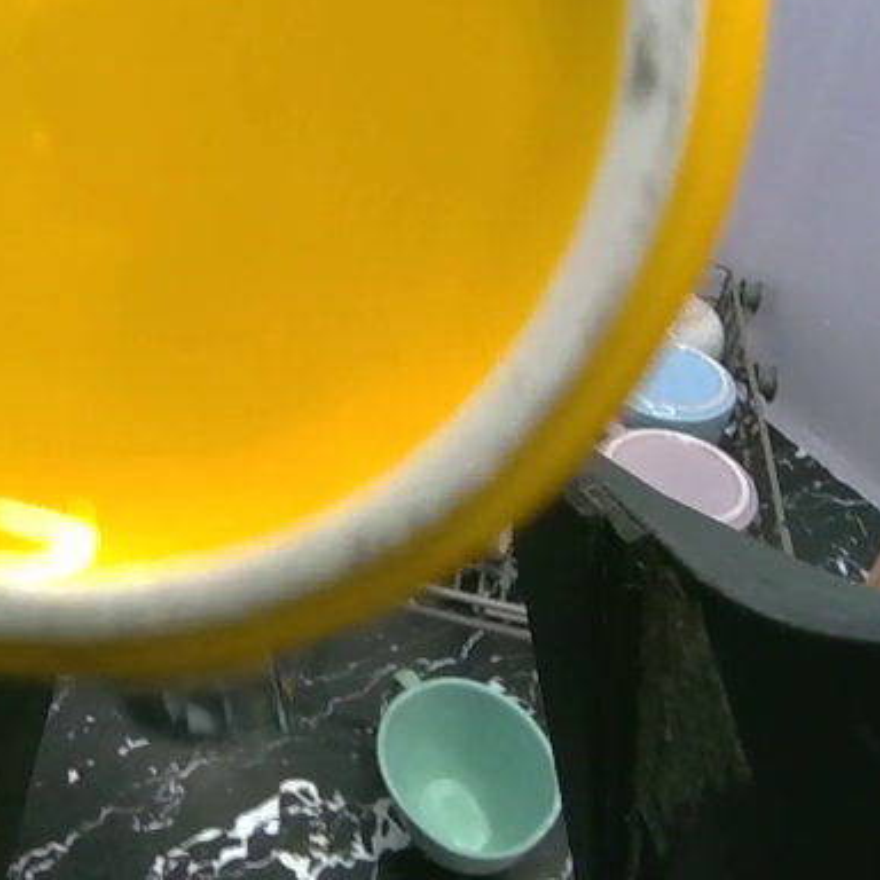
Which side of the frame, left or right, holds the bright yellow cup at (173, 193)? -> Left
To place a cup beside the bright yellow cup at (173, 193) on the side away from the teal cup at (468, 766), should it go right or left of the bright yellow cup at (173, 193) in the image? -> Left
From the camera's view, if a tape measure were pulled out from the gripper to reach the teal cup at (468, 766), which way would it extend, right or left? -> Right
